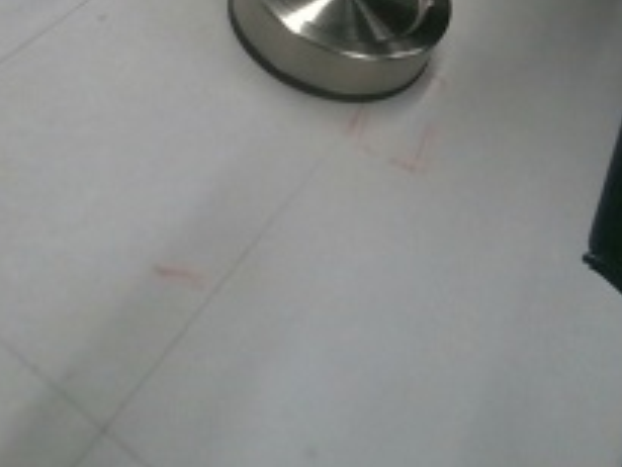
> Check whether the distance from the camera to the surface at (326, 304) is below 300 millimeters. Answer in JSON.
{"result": true}
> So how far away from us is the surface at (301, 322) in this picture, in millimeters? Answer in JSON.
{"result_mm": 175}
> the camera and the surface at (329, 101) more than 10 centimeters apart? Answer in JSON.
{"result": true}
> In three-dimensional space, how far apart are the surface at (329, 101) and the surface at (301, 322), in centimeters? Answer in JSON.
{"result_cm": 8}
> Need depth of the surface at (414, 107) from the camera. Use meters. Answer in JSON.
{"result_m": 0.22}
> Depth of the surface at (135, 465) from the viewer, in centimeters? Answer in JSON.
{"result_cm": 15}
